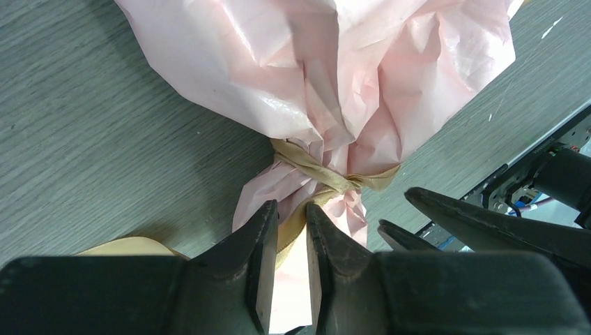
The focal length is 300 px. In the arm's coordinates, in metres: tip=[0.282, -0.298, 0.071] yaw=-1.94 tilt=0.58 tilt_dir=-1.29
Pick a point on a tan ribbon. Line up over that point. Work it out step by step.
Tan ribbon: at (290, 153)
Going straight down, the gripper lands at: (288, 204)
Offset right in the image ≈ 0.007 m
Offset up in the image ≈ 0.022 m
Image right, in the arm's axes = (cos(yaw), sin(yaw)) = (cos(-1.94), sin(-1.94)) = (-0.361, -0.933)
Image up, in the arm's axes = (-sin(yaw), cos(yaw)) = (0.933, -0.361)
Move = offset right × image right + offset up × image up = 0.007 × (-0.361, -0.933) + 0.022 × (0.933, -0.361) = (0.018, -0.014) m
Goal = tip + move = (0.282, -0.298) + (0.018, -0.014) = (0.300, -0.312) m
Distance to move = √(0.018² + (-0.014)²) = 0.023 m
Lined up to begin with (within 0.02 m)? 0.023 ≥ 0.02, so no
